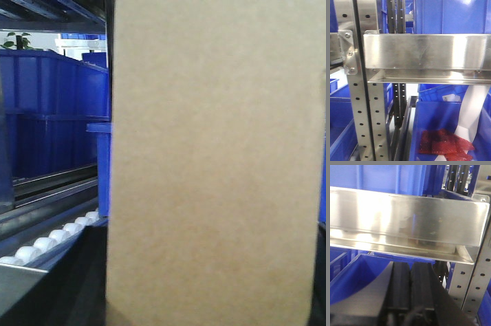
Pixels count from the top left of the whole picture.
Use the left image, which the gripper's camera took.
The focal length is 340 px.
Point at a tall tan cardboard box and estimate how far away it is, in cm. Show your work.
Location: (217, 157)
Opposite edges: (111, 161), (321, 167)
Size in pixels = sqrt((321 - 111)^2 + (167 - 161)^2) = 210 px
Physical size ≈ 4.9 cm
Depth = focal length * physical size / size in pixels = 340 * 4.9 / 210 = 7.9 cm
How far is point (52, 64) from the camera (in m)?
0.896
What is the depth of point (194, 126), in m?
0.078
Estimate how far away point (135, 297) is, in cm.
8.3
